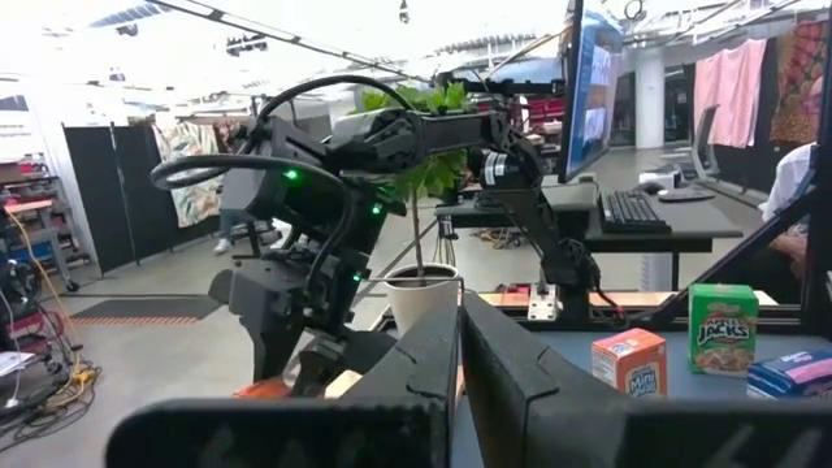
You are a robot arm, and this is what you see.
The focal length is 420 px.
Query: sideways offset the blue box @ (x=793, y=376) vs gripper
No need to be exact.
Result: Right by 33 cm.
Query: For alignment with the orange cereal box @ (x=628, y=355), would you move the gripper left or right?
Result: Right.
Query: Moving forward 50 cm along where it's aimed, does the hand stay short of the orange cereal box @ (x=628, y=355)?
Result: No.
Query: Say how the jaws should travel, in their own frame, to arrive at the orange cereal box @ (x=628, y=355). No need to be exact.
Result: Right by 21 cm, down by 22 cm and forward by 29 cm.
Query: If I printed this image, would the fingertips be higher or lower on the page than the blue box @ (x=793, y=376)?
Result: Higher.
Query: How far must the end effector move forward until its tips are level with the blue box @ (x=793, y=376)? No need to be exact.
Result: 22 cm.
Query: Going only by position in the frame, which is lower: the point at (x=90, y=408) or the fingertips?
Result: The point at (x=90, y=408).
